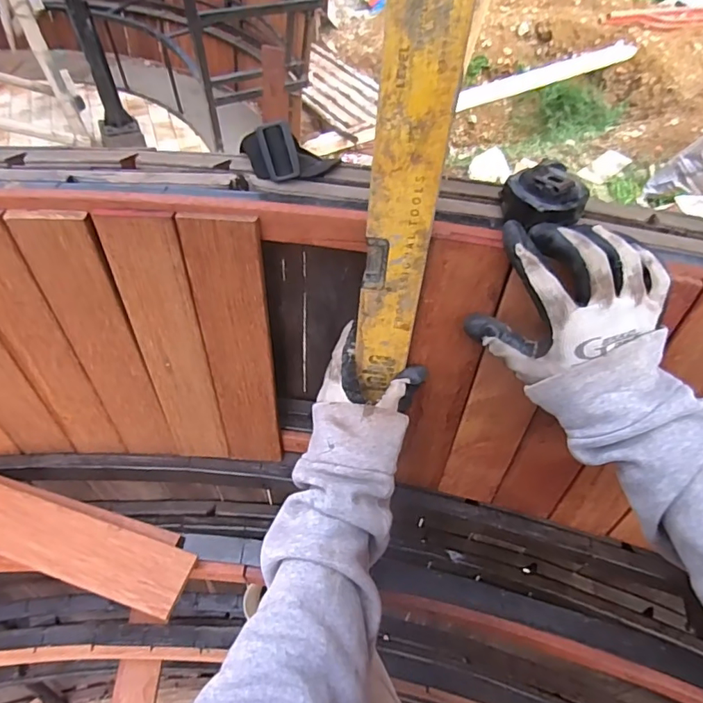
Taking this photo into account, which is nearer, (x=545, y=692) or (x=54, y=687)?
(x=545, y=692)

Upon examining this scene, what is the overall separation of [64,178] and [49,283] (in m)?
0.093

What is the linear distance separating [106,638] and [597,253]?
2.691ft

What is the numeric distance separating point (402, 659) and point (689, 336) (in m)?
0.850

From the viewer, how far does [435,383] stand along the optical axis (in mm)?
479

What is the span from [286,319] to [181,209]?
185 mm

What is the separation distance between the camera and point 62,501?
552 mm

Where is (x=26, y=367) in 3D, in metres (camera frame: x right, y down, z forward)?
(-0.340, 0.016, 0.510)

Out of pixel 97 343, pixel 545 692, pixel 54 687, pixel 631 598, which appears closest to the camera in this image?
pixel 97 343

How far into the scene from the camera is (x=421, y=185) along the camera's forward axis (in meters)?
0.344

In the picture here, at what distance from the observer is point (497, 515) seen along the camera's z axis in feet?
1.908

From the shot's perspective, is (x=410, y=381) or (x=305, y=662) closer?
(x=305, y=662)

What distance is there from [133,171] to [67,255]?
0.305 ft

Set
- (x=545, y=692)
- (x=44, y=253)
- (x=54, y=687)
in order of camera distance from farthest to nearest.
1. (x=54, y=687)
2. (x=545, y=692)
3. (x=44, y=253)

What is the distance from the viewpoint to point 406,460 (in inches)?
22.34

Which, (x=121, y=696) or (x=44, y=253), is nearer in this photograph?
(x=44, y=253)

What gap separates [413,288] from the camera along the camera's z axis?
0.401m

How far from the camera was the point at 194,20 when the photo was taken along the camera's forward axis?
198.2 cm

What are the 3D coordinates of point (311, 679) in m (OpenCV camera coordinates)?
(-0.028, 0.230, 0.341)

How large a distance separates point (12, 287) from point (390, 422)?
361 millimetres

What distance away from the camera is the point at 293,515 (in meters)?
0.448

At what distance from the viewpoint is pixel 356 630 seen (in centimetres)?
38.4

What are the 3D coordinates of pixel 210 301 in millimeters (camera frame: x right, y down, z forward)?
(-130, -46, 449)
